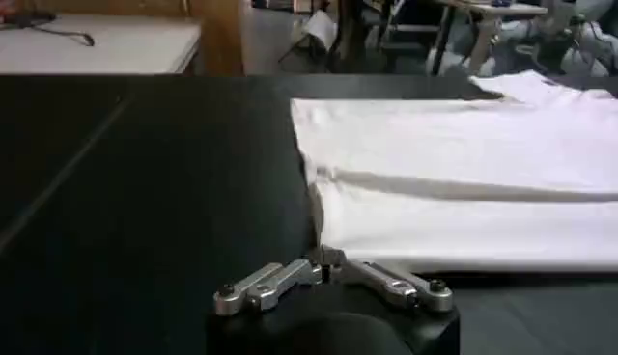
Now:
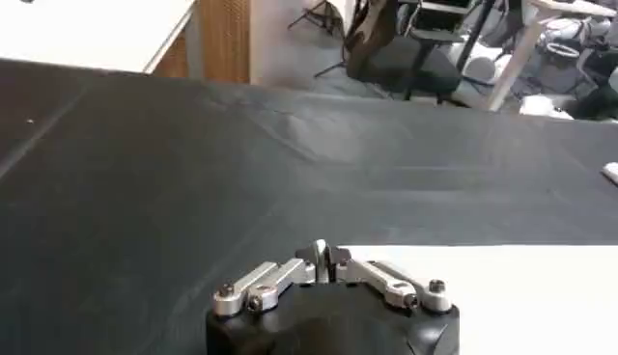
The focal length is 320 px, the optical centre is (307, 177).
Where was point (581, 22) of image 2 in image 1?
[529, 23]
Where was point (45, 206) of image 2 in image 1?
[138, 129]
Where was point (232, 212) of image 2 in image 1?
[238, 126]
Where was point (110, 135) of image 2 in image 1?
[163, 102]
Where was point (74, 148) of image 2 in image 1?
[145, 108]
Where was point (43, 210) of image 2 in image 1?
[137, 131]
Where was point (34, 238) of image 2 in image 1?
[137, 140]
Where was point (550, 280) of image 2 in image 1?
[421, 139]
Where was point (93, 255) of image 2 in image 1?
[168, 143]
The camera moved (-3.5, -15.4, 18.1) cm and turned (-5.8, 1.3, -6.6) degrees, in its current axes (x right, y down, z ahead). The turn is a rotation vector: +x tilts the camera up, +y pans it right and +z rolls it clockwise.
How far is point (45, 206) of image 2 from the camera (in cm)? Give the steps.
Match in image 1: (138, 129)
Lens distortion: small
With the camera's turn undone = (138, 129) rotated by (5.8, -1.3, 6.6) degrees = (133, 74)
Parallax in y = 74 - 206 = -132 px
Pixels from centre = 74 - 177 = -103 px
Depth = (focal length * move down - pixels from centre * move ahead) / parallax = (320 * (-15.4) - (-103) * 18.1) / (-132) = (-4928 - (-1864.3)) / (-132) = -3063.7 / (-132) = 23.2 cm
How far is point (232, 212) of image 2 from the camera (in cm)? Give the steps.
Match in image 1: (238, 126)
Lens distortion: small
With the camera's turn undone = (238, 126) rotated by (5.8, -1.3, 6.6) degrees = (237, 84)
Parallax in y = 84 - 212 = -128 px
Pixels from centre = 84 - 177 = -93 px
Depth = (focal length * move down - pixels from centre * move ahead) / parallax = (320 * (-15.4) - (-93) * 18.1) / (-128) = (-4928 - (-1683.3)) / (-128) = -3244.7 / (-128) = 25.3 cm
